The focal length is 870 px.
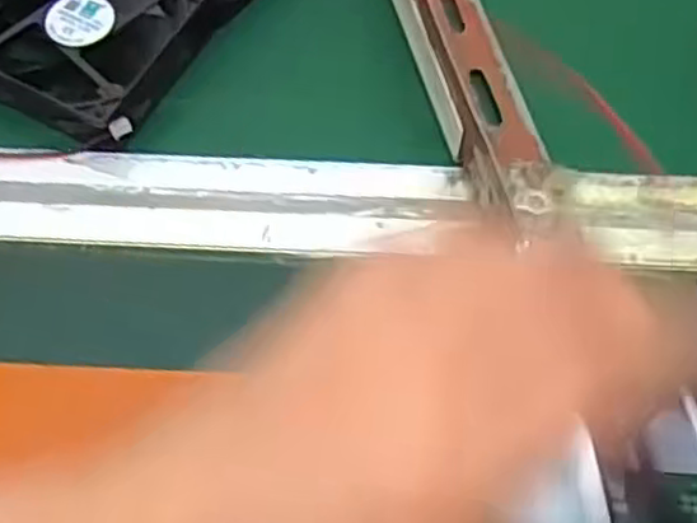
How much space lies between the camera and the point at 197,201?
13.79 inches

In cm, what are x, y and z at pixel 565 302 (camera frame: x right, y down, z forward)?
(4.2, 0.8, 17.1)

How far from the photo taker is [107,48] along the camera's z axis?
0.36 meters

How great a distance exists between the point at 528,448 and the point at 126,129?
24.6cm

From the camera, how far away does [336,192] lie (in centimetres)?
35.0

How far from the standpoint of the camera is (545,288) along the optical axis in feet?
0.57

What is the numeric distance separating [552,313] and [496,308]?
0.035 ft

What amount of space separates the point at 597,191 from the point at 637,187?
1.8 centimetres

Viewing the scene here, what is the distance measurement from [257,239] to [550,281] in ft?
0.61

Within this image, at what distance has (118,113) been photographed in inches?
13.79

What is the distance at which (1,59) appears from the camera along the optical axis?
0.35m

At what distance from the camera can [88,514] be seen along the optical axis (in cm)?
17.2

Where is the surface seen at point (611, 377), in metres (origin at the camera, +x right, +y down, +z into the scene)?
(0.049, 0.022, 0.166)

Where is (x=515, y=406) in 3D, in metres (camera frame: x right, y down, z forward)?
(0.031, 0.027, 0.164)

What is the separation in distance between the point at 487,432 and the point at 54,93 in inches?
10.27

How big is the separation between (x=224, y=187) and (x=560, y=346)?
0.21 metres

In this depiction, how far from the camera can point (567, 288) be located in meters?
0.17

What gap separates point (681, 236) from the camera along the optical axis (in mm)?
345
